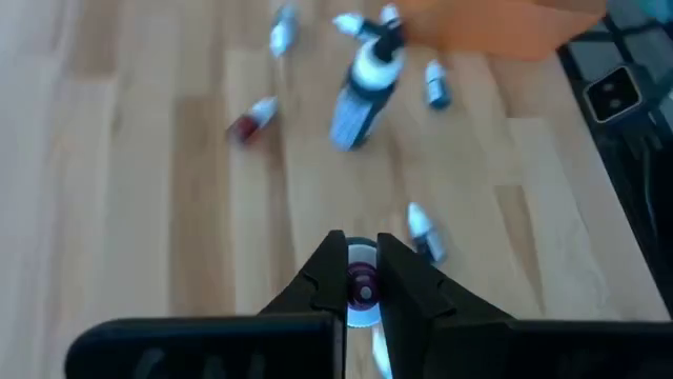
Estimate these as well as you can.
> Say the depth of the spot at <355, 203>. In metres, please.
The spot at <355, 203> sits about 0.273 m away.
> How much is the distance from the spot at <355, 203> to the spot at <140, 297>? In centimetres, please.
I get 16.4 cm.
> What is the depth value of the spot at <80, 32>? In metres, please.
Around 0.278 m.
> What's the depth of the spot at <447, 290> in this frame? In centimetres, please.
It's roughly 6.9 cm from the lens.
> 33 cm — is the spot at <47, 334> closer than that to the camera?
Yes
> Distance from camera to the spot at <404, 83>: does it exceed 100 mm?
Yes
